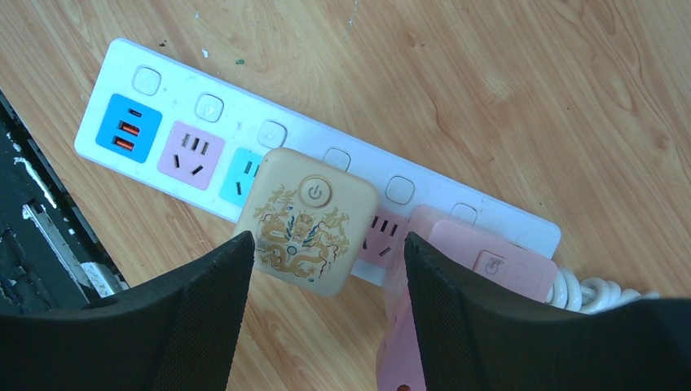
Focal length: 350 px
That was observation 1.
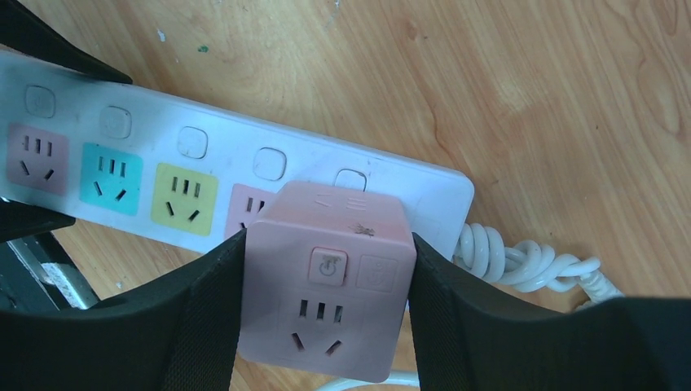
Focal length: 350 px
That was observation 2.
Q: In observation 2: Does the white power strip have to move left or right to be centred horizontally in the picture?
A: right
